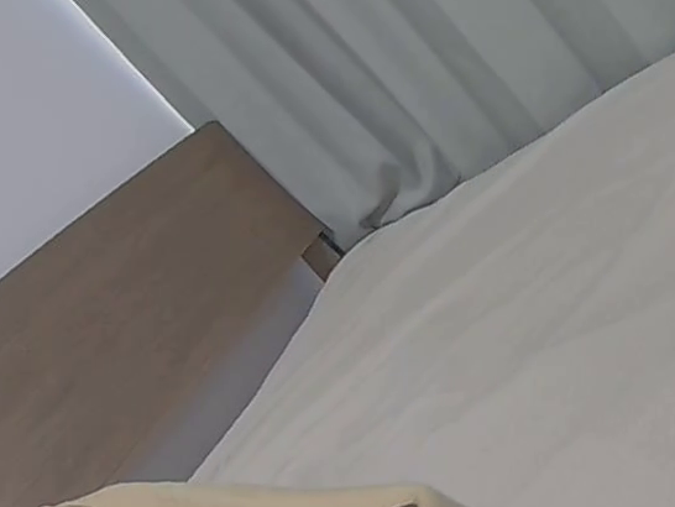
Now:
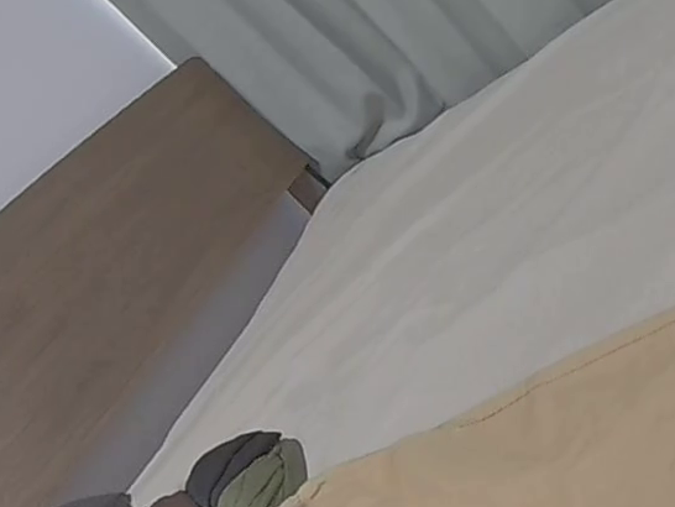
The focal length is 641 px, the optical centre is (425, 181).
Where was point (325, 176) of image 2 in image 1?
[339, 244]
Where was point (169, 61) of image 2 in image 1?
[187, 124]
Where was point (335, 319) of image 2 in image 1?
[345, 397]
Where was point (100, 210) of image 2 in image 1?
[112, 273]
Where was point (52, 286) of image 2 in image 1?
[61, 347]
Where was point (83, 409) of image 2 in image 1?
[87, 473]
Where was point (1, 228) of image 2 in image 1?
[13, 286]
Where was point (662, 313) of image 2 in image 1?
out of view
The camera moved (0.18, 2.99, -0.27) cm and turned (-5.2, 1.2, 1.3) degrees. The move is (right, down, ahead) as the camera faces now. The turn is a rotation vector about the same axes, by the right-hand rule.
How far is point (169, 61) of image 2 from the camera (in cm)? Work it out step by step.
Same point in image 1: (187, 124)
Lens distortion: too large to triangulate
Estimated depth ≈ 151.7 cm
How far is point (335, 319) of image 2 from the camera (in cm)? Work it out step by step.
Same point in image 1: (345, 397)
Lens distortion: too large to triangulate
Estimated depth ≈ 88.3 cm
